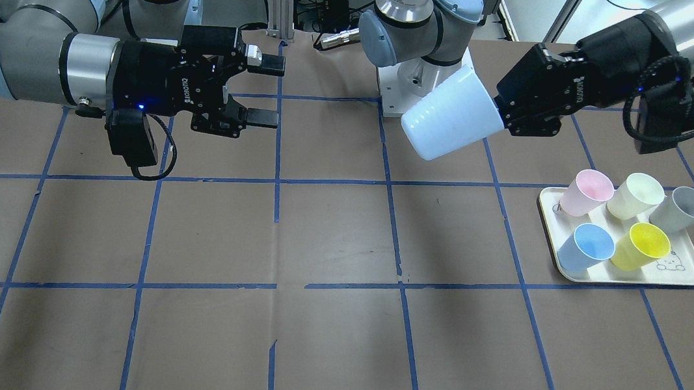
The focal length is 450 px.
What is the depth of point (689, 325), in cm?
84.9
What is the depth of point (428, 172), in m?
0.995
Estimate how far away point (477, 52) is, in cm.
120.0
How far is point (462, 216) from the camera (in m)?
0.949
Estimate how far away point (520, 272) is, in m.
0.892
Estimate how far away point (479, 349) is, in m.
0.811
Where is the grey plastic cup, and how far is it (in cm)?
(676, 211), 89.6 cm
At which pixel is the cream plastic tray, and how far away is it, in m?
(598, 245), 0.868 m
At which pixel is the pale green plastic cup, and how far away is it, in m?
(639, 192), 0.939 m
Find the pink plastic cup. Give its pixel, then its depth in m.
(588, 189), 0.942 m
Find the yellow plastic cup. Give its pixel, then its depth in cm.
(643, 244), 88.4 cm
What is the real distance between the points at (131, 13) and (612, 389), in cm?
114.1
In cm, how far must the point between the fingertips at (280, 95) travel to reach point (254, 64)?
6.2
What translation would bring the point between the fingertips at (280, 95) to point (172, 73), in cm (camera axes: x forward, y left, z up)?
-4.2, 10.9, 1.1
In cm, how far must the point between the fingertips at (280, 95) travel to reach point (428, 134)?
17.0
